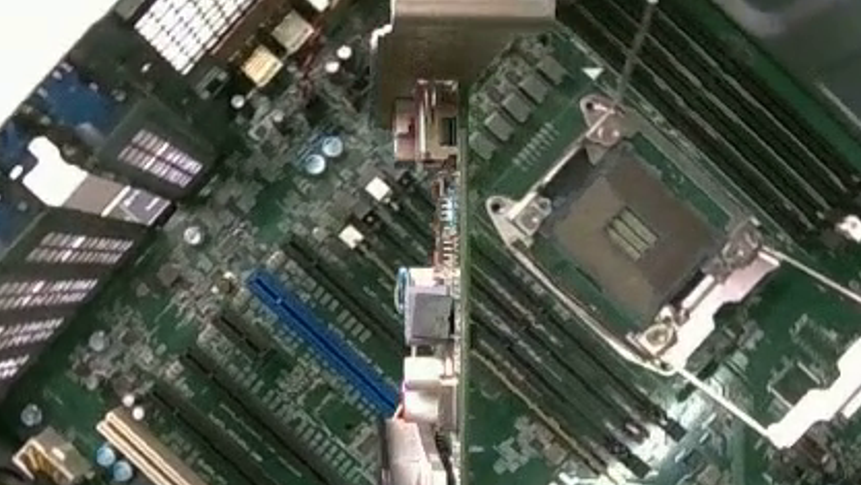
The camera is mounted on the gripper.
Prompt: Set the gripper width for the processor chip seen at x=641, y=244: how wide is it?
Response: 2.2 in

